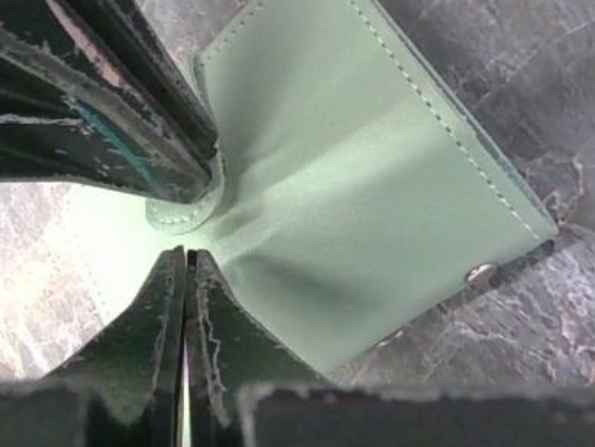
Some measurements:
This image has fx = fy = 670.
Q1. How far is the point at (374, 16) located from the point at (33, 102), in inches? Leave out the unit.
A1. 2.8

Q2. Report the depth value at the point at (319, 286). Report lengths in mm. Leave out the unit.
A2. 143

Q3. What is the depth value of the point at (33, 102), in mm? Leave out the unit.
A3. 112

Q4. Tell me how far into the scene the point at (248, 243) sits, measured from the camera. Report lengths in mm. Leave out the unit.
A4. 146

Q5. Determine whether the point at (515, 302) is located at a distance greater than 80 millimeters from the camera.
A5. Yes.

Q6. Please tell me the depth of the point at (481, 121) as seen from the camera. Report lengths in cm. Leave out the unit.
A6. 14.3

